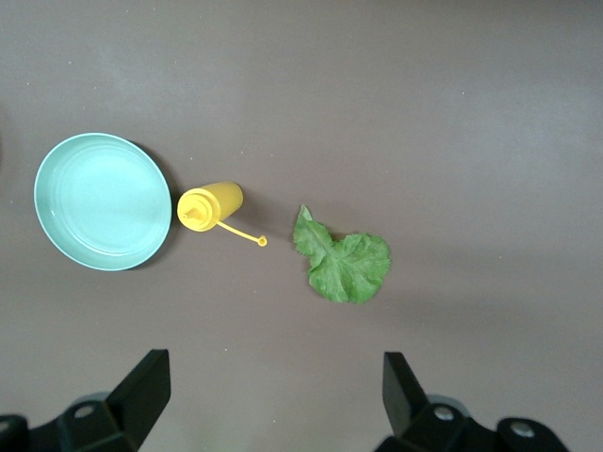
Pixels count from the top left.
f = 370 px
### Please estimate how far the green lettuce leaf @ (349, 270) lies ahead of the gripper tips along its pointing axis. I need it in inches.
Roughly 14.7 inches.

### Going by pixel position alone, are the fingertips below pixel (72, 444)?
No.

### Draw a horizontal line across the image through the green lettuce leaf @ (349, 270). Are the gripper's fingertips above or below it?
The gripper's fingertips appear below the green lettuce leaf @ (349, 270) in the image.

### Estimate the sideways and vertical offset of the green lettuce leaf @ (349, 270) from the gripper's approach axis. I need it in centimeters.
It's 8.1 centimeters right and 4.8 centimeters down.

